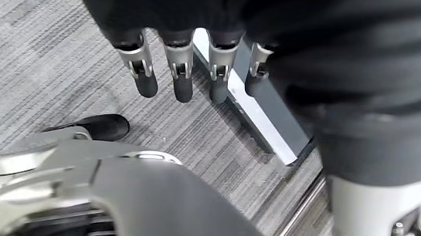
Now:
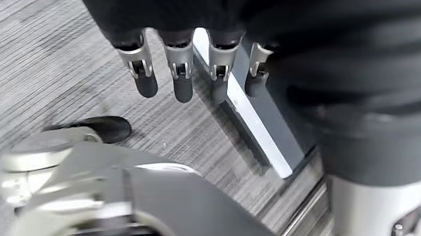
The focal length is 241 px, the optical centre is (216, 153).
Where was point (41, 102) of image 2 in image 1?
[38, 105]
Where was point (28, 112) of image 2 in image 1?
[27, 116]
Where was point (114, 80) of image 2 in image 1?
[109, 77]
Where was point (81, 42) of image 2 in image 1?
[72, 40]
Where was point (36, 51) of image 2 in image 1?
[28, 53]
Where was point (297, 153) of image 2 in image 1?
[302, 138]
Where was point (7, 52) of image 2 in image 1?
out of view
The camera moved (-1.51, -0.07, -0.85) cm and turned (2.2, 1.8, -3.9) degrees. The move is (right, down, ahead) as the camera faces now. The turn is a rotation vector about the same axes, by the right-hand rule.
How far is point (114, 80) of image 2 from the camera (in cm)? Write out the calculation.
Match in image 1: (109, 77)
Lens distortion: small
Corrected for the turn = (109, 77) rotated by (-2.2, -1.8, 3.9) degrees = (106, 79)
Disparity in x = 106 - 114 = -8 px, too small to triangulate
Depth ≈ 55.8 cm
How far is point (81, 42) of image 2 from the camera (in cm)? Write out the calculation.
Match in image 1: (72, 40)
Lens distortion: small
Corrected for the turn = (72, 40) rotated by (-2.2, -1.8, 3.9) degrees = (72, 39)
Disparity in x = 72 - 81 = -9 px, too small to triangulate
Depth ≈ 52.4 cm
